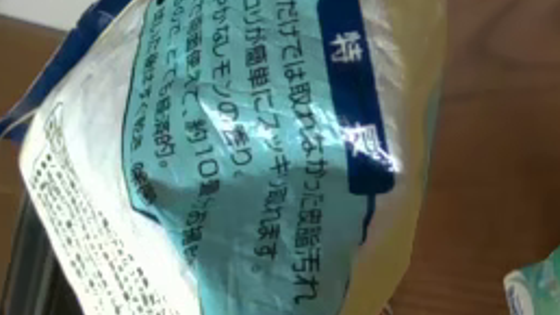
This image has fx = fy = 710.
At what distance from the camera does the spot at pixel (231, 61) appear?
9.9 centimeters.
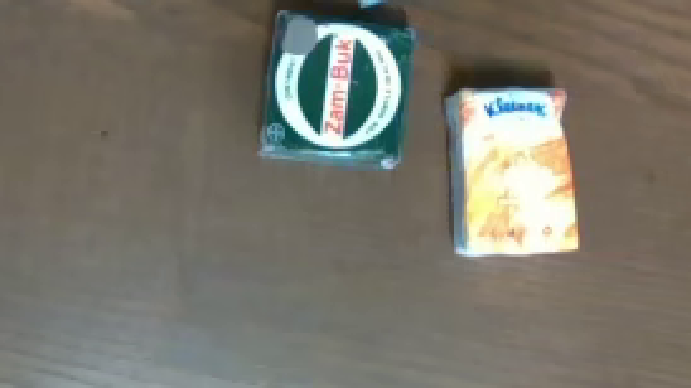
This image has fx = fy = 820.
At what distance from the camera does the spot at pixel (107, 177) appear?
37.0 centimeters.
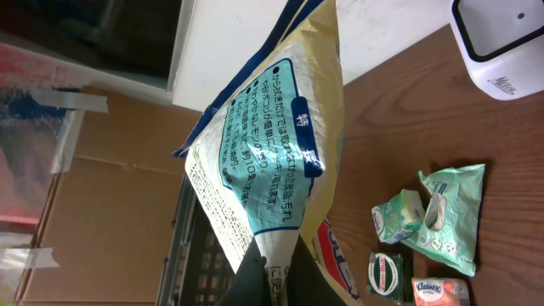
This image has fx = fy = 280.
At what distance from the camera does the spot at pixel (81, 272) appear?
75.0 centimeters.
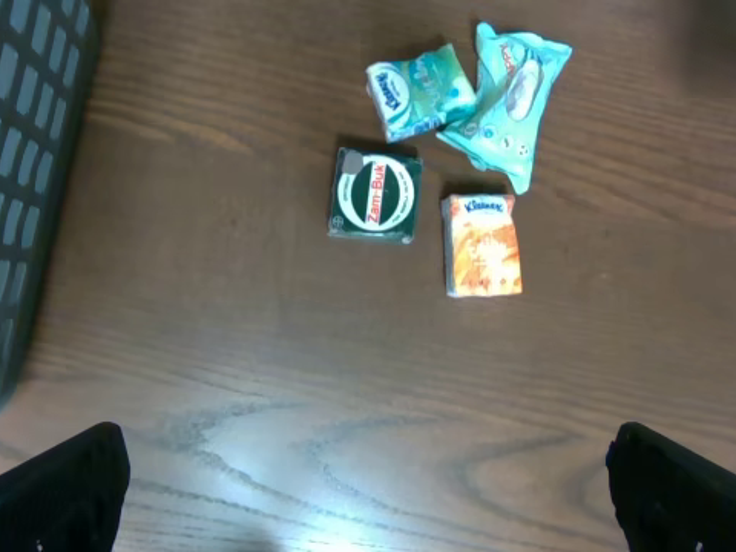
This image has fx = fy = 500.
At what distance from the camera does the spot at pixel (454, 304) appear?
38.6 centimeters.
